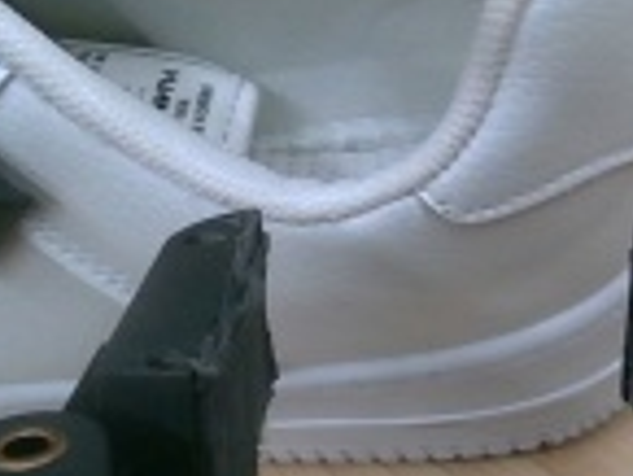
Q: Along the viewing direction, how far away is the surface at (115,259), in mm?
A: The surface at (115,259) sits 159 millimeters from the camera.
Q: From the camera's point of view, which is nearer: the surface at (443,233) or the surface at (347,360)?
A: For the surface at (443,233) versus the surface at (347,360), closer to the camera is the surface at (443,233).
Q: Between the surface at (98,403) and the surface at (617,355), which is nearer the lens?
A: The nearer to the camera, of the surface at (617,355) and the surface at (98,403), is the surface at (98,403).
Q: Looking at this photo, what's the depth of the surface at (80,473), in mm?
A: The surface at (80,473) lies at roughly 66 millimeters from the camera.
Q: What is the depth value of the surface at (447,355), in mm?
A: From the lens, the surface at (447,355) is about 167 millimeters away.
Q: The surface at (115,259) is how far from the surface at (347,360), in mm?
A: Going straight from the surface at (347,360) to the surface at (115,259) covers 44 millimeters.
